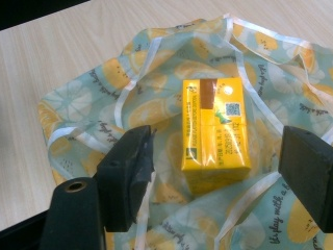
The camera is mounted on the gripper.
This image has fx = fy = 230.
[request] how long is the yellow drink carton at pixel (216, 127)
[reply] It's about 7.2 cm long.
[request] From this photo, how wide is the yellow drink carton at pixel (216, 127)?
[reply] roughly 3.8 cm
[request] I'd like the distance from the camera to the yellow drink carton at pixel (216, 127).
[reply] It's 13.5 cm away.
